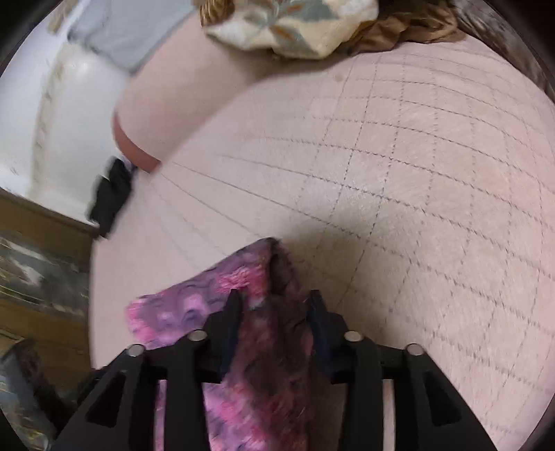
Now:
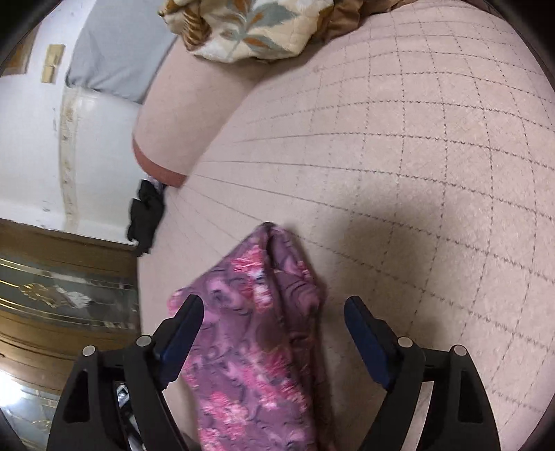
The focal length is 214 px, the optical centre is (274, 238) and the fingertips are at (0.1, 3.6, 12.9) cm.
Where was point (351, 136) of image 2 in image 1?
[375, 157]
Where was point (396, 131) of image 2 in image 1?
[424, 164]
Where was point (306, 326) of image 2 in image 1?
[304, 369]
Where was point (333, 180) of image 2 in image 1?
[346, 200]
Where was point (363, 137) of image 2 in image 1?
[388, 162]
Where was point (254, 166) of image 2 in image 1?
[246, 165]
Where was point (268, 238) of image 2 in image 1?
[270, 257]
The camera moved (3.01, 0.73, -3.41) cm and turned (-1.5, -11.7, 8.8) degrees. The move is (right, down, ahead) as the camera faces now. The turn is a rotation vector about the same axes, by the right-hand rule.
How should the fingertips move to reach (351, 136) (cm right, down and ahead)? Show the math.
In image 1: (375, 157)
Lens distortion: large, but it mostly cancels out here
Without the rotation = (375, 157) rotated by (1.5, 11.7, -8.8) degrees = (420, 120)
Shift in x = 420 - 351 = 69 px
Pixels from centre = 420 - 274 = 146 px
Depth = (focal length * move right - pixels from centre * move ahead) / shift = (214 * 3.01 - 146 * (-3.41)) / 69 = (644.14 - (-497.86)) / 69 = 1142 / 69 = 16.6 cm
Right of the camera ~ 6.9 cm
Down from the camera ~ -9.1 cm
Offset = (right, down, depth) - fingertips = (6.9, -9.1, 16.6) - (0.1, 3.6, 12.9) = (6.8, -12.7, 3.7) cm
Between the fingers? no
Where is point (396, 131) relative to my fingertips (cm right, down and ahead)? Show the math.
In image 1: (424, 164)
Lens distortion: too large to triangulate
Depth by eye ~ 13.1 cm
Right of the camera ~ 9.5 cm
Down from the camera ~ -8.4 cm
Offset = (right, down, depth) - fingertips = (9.5, -8.4, 13.1) - (0.1, 3.6, 12.9) = (9.4, -12.0, 0.2) cm
Between the fingers? no
